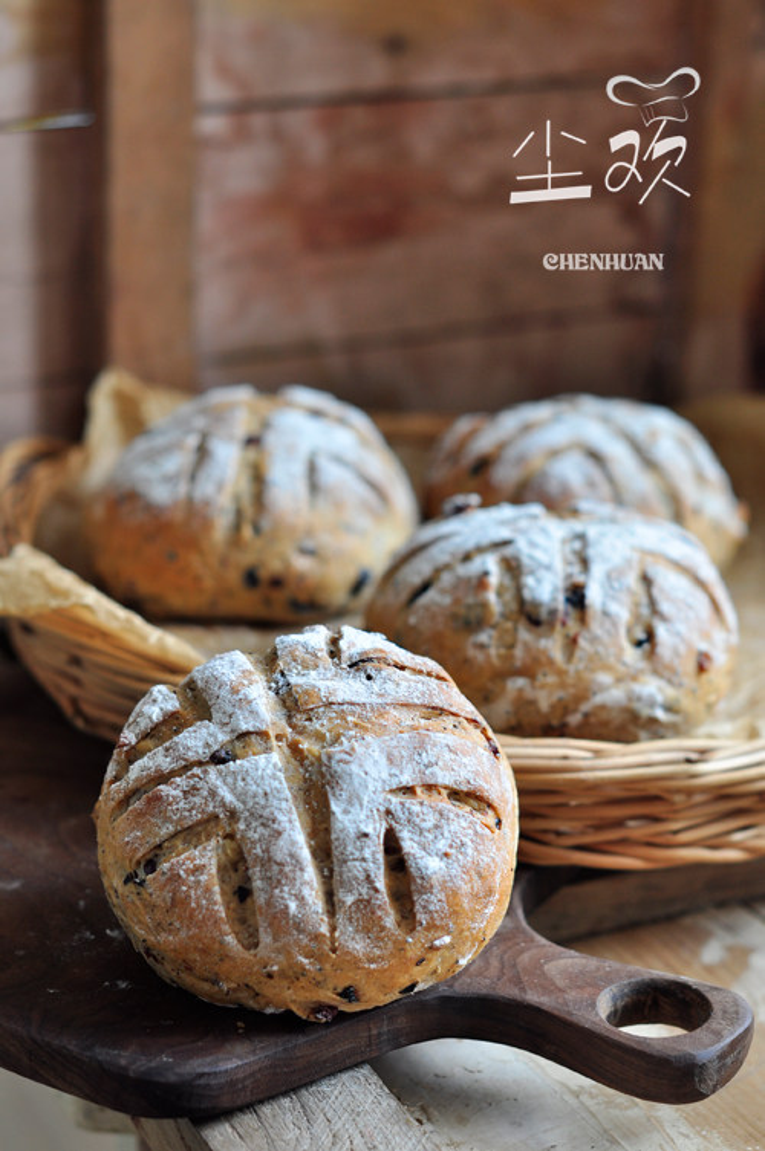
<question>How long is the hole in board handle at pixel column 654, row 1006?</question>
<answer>3.4 centimeters.</answer>
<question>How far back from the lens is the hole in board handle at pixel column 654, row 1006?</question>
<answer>60.8 centimeters.</answer>
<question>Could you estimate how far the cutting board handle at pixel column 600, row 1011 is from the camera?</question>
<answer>59.5 centimeters.</answer>
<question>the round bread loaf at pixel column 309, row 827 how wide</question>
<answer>12.2 centimeters.</answer>
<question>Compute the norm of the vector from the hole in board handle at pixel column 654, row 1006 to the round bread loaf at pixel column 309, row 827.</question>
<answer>12.3 centimeters.</answer>
